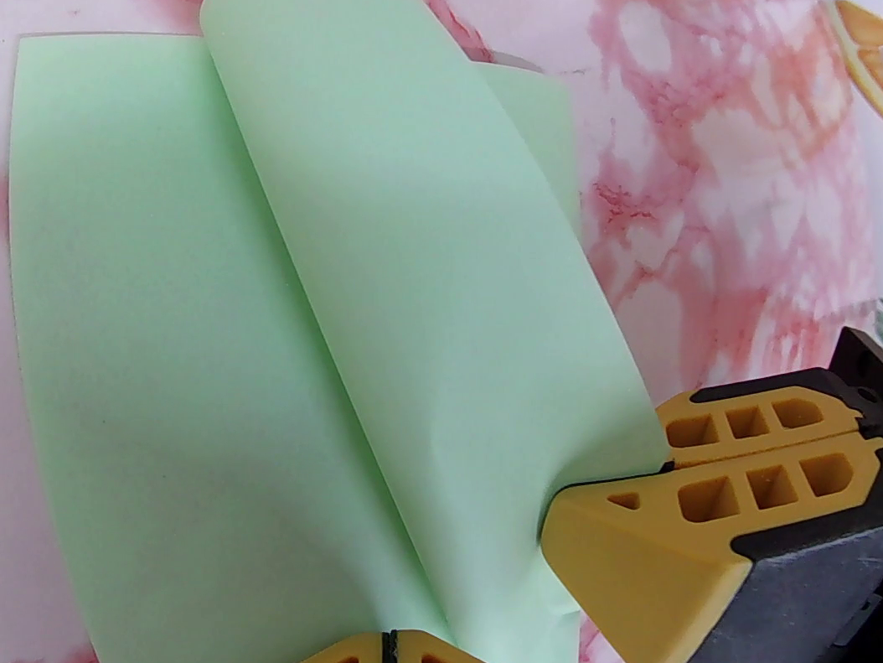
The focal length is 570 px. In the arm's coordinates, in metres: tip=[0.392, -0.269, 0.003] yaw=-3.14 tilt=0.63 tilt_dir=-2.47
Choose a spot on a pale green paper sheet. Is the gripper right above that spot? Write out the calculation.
Pale green paper sheet: at (224, 514)
Going straight down, the gripper lands at: (356, 637)
Gap right in the image ~ -0.022 m
Gap up in the image ~ 0.028 m
Image right, in the arm's axes = (cos(yaw), sin(yaw)) = (cos(-3.14), sin(-3.14)) = (-1.000, -0.002)
Image up, in the arm's axes = (-sin(yaw), cos(yaw)) = (0.002, -1.000)
Move = gap right * image right + gap up * image up = -0.022 * (-1.000, -0.002) + 0.028 * (0.002, -1.000) = (0.022, -0.028) m
Goal = tip + move = (0.392, -0.269) + (0.022, -0.028) = (0.414, -0.297) m
Distance to move = sqrt(0.022**2 + (-0.028)**2) = 0.036 m
Lined up (within 0.02 m)? 0.036 >= 0.02, so no
